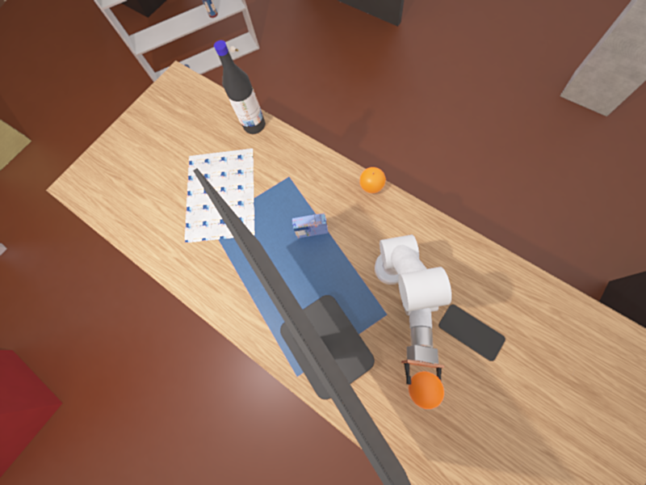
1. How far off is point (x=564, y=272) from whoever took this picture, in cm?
169.4 centimetres
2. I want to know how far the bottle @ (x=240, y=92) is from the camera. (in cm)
91.7 centimetres
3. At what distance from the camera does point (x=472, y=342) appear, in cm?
83.0 centimetres
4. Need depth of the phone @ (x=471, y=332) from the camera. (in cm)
83.7 centimetres
